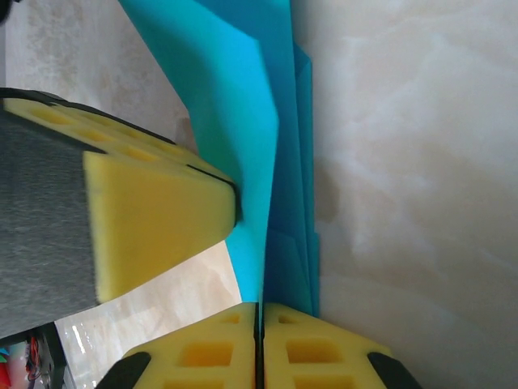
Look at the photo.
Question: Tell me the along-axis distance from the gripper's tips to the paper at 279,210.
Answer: 0.3 in

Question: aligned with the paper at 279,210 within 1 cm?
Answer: No

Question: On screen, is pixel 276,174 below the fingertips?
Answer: No

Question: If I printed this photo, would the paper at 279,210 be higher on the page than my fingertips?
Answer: Yes

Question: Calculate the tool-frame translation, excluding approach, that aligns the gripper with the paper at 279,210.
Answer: Right: 0.2 in and up: 1.3 in

